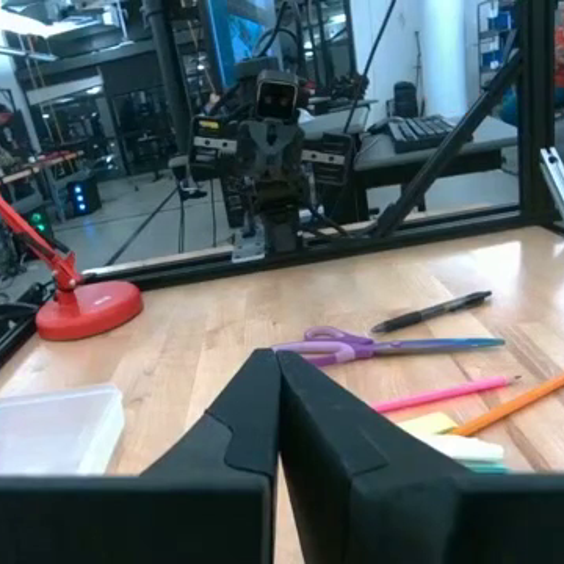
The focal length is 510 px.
From the scissors @ (x=329, y=347), is the gripper toward the right or left edge of the image?
(A) left
(B) right
-> (A)
Considering only the image, should the pink pencil @ (x=475, y=386) be slid left or right to align with the gripper?
(A) left
(B) right
-> (A)
